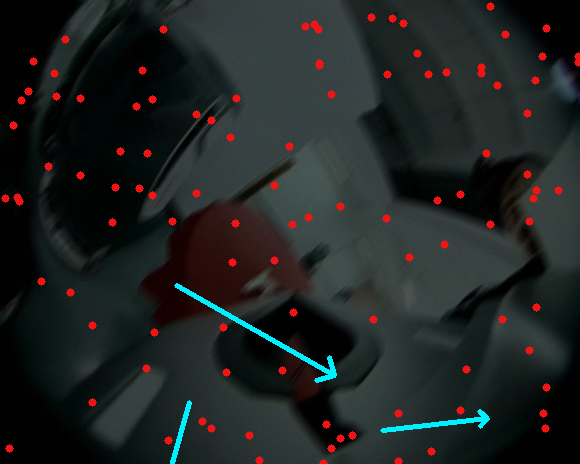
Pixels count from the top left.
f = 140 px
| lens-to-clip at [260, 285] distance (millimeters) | 428 |
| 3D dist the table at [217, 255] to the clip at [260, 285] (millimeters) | 169 |
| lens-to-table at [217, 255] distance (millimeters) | 357 |
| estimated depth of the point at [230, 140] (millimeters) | 754 |
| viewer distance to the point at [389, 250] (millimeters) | 3281 |
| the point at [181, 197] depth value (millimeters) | 880 |
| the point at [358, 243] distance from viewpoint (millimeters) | 4425 |
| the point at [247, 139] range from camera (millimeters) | 786 |
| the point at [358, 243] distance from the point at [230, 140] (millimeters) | 4678 |
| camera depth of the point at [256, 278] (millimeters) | 446 |
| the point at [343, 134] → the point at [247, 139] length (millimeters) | 2193 |
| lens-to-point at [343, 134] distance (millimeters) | 2150 |
